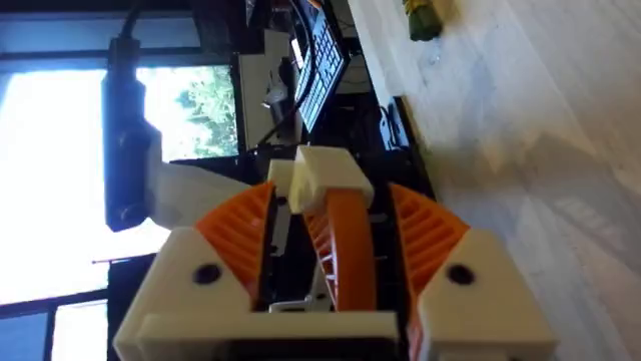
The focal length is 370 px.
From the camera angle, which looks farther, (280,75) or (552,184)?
(280,75)

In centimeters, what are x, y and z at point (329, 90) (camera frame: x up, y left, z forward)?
(20.7, -1.0, 90.4)

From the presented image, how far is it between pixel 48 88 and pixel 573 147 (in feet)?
13.364

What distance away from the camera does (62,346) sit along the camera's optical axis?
213.2 centimetres

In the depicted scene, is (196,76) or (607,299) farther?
(196,76)

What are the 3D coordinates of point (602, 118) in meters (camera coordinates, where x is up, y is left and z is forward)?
(0.031, -0.154, 0.203)

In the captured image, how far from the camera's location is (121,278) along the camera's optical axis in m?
1.989

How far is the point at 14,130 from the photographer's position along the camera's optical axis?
2.953m

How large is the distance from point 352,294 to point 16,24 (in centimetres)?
486.2

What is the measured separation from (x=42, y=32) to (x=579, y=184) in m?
4.728

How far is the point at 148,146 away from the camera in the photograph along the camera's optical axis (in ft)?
0.924

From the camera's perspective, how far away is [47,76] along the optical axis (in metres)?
3.331

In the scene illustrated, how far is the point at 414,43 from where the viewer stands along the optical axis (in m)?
0.420

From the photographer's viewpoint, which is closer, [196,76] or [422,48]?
[422,48]

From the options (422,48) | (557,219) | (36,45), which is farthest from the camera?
(36,45)

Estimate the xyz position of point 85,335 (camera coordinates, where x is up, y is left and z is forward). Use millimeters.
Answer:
(-957, 1422, 2173)

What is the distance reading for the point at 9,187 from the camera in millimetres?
2676

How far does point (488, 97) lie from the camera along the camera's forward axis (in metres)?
0.299

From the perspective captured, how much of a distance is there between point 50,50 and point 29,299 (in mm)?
2571

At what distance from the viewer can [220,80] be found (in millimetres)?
3738

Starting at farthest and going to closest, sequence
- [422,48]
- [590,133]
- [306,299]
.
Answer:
[422,48] > [306,299] > [590,133]

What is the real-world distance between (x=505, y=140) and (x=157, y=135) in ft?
0.884

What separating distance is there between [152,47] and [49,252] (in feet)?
7.359
